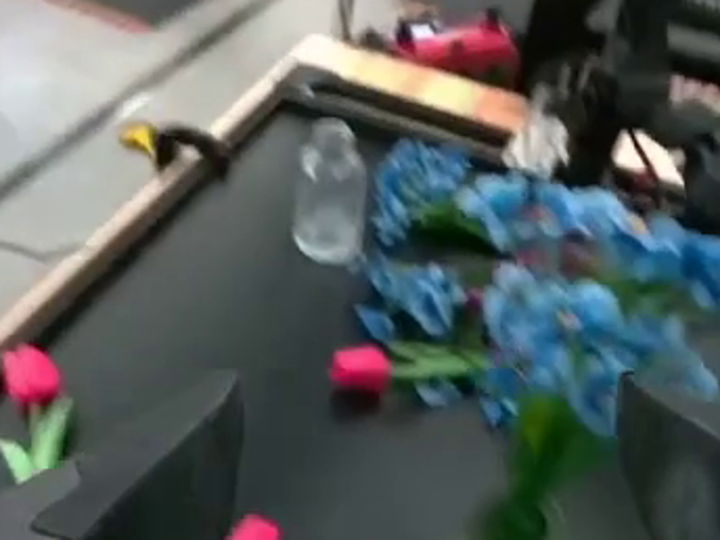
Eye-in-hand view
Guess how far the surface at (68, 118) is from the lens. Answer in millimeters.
Approximately 2161 mm.
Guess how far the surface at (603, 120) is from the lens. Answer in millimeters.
Approximately 654 mm.
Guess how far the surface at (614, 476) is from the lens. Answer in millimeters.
Approximately 515 mm.
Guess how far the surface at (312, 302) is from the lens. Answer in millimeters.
Approximately 614 mm.
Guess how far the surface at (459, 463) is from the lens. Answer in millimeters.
Approximately 513 mm.
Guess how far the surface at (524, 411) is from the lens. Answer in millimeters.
Approximately 301 mm.
